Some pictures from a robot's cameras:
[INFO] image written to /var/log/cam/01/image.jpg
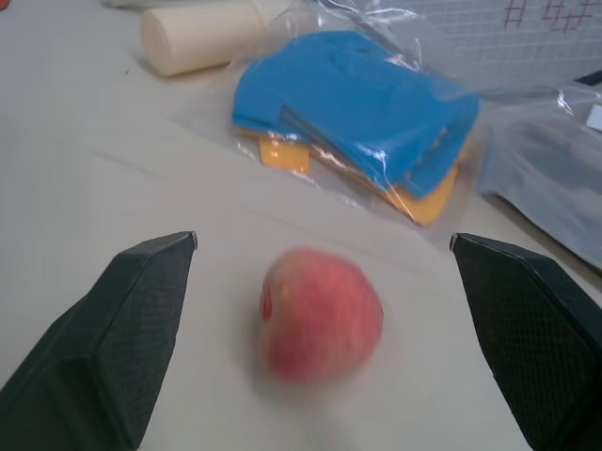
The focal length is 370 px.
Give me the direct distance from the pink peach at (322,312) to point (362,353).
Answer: 0.026 m
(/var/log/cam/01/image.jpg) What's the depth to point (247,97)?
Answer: 0.267 m
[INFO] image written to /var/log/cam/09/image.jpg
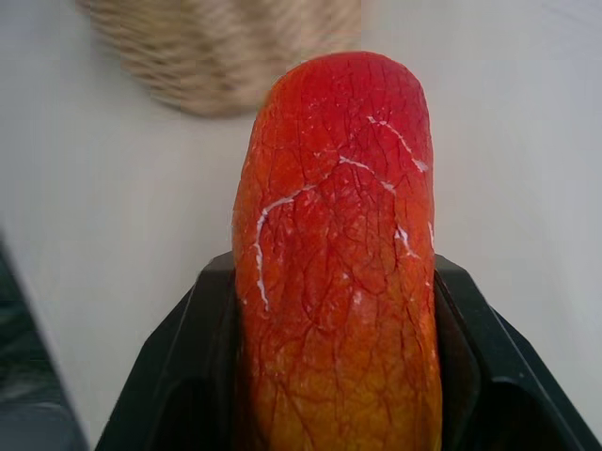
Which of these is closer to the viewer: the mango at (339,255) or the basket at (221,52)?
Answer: the mango
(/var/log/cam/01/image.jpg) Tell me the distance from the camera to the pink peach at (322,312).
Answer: 0.138 m
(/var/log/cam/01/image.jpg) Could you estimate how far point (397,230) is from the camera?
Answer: 0.246 m
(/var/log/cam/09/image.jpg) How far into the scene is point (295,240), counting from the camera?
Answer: 0.063 m
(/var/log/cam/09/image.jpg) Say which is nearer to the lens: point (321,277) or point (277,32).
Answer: point (321,277)
